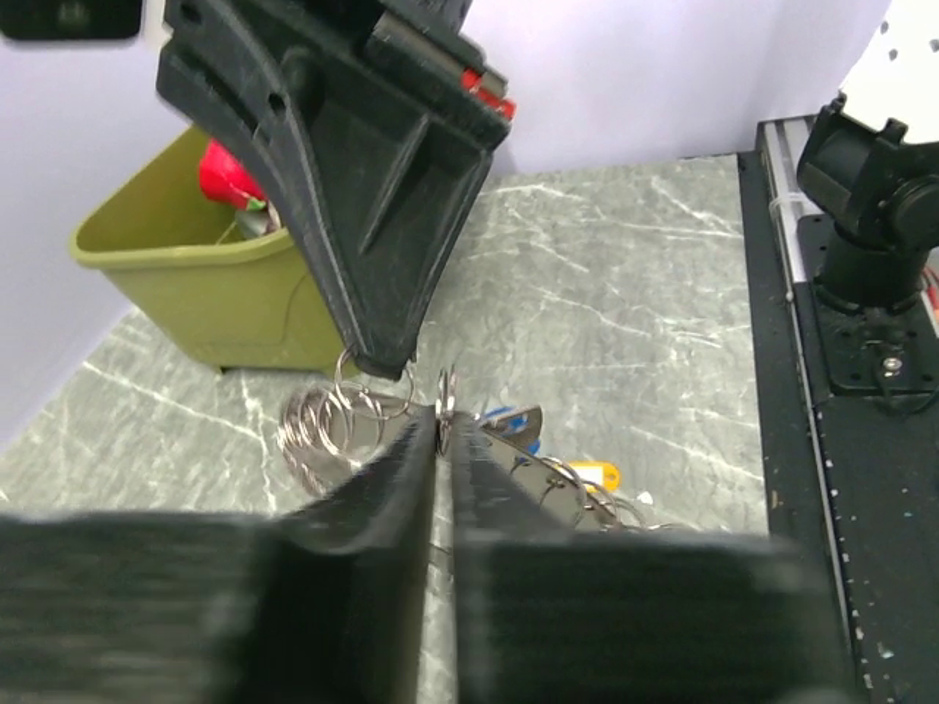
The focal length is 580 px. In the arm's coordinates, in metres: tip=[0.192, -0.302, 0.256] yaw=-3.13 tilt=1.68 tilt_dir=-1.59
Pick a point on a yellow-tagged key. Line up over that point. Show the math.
Yellow-tagged key: at (602, 473)
Going straight down, the gripper lands at: (578, 695)
Gap right in the image ≈ 0.033 m
Gap up in the image ≈ 0.134 m
Image right, in the arm's axes = (cos(yaw), sin(yaw)) = (cos(-3.13), sin(-3.13)) = (-1.000, -0.012)
Image up, in the arm's axes = (-sin(yaw), cos(yaw)) = (0.012, -1.000)
Move = gap right × image right + gap up × image up = 0.033 × (-1.000, -0.012) + 0.134 × (0.012, -1.000) = (-0.031, -0.134) m
New position = tip + move = (0.192, -0.302) + (-0.031, -0.134) = (0.161, -0.436) m
Distance to move = √((-0.031)² + (-0.134)²) = 0.138 m
Already lined up (within 0.02 m)? 0.138 ≥ 0.02, so no
